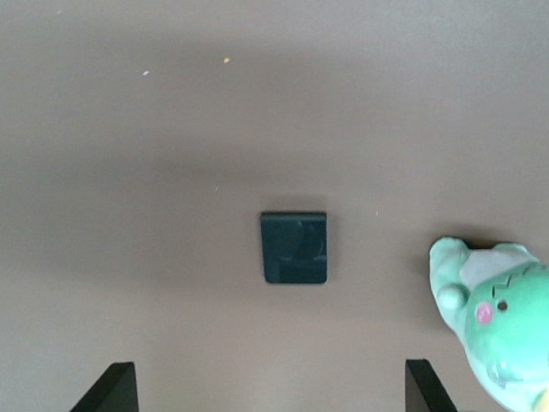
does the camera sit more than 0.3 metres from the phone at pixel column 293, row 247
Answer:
yes
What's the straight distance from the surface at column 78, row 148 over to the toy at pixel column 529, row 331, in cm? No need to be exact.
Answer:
46 centimetres
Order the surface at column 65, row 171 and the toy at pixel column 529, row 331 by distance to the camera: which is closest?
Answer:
the toy at pixel column 529, row 331
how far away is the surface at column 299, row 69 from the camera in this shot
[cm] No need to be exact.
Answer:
44 centimetres
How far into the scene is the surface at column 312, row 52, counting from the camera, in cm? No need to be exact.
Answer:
43 centimetres
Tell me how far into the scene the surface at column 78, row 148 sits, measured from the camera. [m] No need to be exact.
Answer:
0.50 metres
